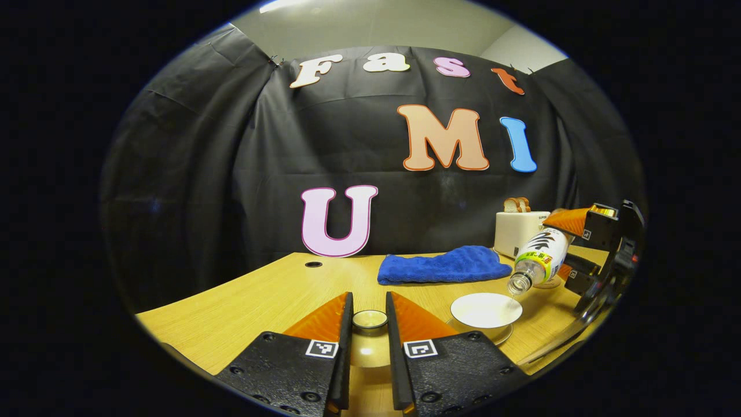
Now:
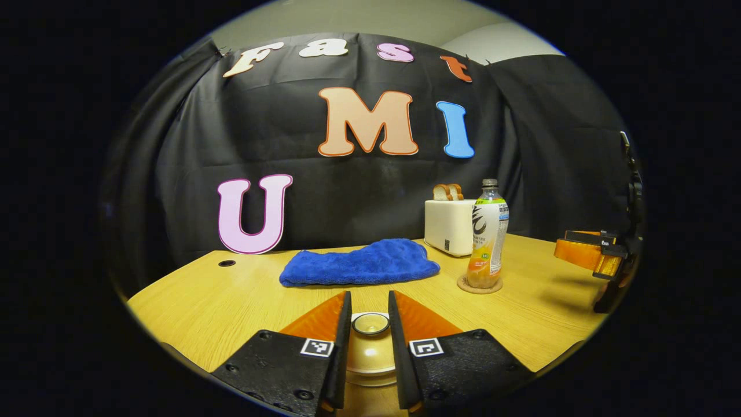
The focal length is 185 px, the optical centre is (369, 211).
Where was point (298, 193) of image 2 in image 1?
[382, 203]
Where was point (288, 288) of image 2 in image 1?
[384, 286]
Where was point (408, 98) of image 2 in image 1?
[476, 115]
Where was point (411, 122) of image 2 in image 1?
[481, 139]
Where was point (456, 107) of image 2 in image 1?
[517, 122]
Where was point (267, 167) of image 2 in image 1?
[352, 178]
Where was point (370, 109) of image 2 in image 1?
[445, 126]
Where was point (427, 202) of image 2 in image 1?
[498, 214]
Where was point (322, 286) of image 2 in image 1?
[416, 284]
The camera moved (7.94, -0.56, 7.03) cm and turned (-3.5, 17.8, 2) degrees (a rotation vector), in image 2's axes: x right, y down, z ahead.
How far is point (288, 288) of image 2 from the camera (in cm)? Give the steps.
In image 1: (384, 286)
Lens distortion: too large to triangulate
Depth by eye ≈ 29.8 cm
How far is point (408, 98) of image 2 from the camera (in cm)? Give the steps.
In image 1: (476, 115)
Lens distortion: too large to triangulate
Depth by eye ≈ 58.2 cm
